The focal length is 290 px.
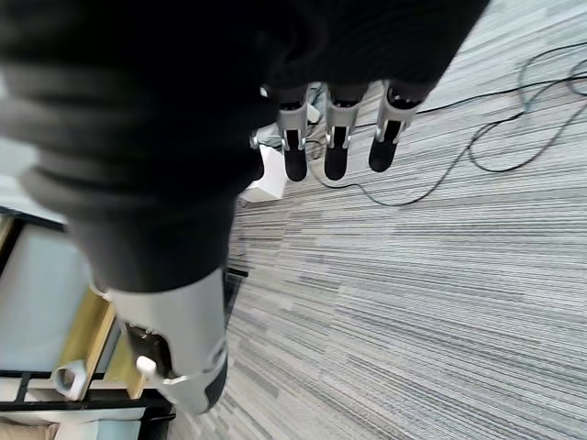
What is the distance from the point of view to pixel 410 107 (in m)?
0.118

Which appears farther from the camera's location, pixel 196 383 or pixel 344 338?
pixel 344 338

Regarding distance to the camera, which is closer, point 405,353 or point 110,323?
point 405,353

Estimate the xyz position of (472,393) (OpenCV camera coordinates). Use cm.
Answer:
(36.3, 30.2, 54.8)

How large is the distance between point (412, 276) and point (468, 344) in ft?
0.610

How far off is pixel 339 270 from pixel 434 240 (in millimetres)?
283

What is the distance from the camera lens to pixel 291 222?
1.144 metres

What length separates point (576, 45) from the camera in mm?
593

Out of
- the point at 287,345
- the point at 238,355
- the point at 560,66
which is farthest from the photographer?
the point at 238,355

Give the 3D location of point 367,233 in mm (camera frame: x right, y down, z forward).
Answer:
(256, -6, 858)

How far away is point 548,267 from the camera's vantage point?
0.526 meters

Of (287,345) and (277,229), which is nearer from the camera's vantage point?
(287,345)

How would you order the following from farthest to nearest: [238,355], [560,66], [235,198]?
[238,355] → [560,66] → [235,198]

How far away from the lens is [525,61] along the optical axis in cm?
66.9

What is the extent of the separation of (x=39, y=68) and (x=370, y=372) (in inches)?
31.76

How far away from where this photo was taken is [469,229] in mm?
655

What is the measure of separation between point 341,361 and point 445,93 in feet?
2.617

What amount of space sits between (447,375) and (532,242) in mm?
312

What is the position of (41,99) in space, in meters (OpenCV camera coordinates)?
(-0.035, -0.020, 0.042)

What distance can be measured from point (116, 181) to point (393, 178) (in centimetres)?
89.2

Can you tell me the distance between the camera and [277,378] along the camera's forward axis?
93.5 cm

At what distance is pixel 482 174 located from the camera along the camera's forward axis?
0.669 meters

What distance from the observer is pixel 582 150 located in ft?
1.750
